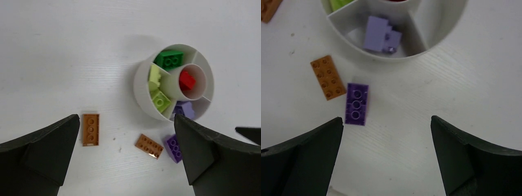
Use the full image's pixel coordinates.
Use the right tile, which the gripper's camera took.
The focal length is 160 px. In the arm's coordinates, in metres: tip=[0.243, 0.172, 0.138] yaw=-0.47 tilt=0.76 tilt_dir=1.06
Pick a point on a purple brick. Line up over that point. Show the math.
Purple brick: pixel (357, 104)
Spot straight below the gripper: (386, 102)
Error right in the image ~ -0.044 m
Error up in the image ~ 0.000 m
Image right, in the arm's axes = (cos(yaw), sin(yaw)) = (cos(-0.47), sin(-0.47)) = (0.892, -0.453)
Image up, in the arm's axes = (-sin(yaw), cos(yaw)) = (0.453, 0.892)
Move = error right * image right + error up * image up = -0.044 * (0.892, -0.453) + 0.000 * (0.453, 0.892) = (-0.039, 0.020) m
Goal = tip + move = (0.243, 0.172) + (-0.039, 0.020) = (0.204, 0.192) m
Distance to move = sqrt((-0.039)**2 + 0.020**2) = 0.044 m
Already lined up (within 0.02 m)? 0.044 >= 0.02, so no
